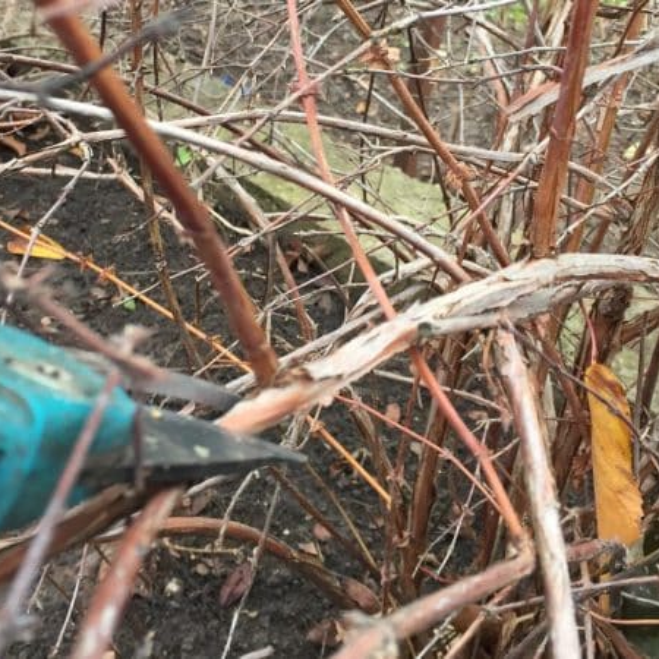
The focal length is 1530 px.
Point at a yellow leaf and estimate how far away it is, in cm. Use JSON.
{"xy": [612, 460], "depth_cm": 49.0}
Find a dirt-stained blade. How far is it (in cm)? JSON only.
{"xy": [186, 451], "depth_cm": 34.5}
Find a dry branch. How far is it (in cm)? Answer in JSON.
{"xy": [492, 311], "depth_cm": 40.2}
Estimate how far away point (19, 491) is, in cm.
32.6
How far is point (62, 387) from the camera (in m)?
0.341
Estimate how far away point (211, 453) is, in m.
0.348
